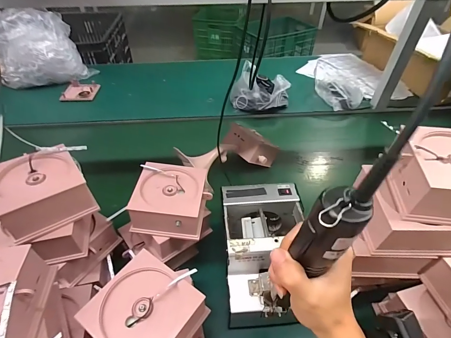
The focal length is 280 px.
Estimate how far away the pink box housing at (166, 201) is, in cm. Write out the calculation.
Endpoints: (127, 203), (206, 203)
Actual size ≈ 12.8 cm
Apparent size = 206 − 127 = 79 px
Depth = focal length × actual size ÷ apparent size = 280 × 12.8 ÷ 79 = 45.4 cm
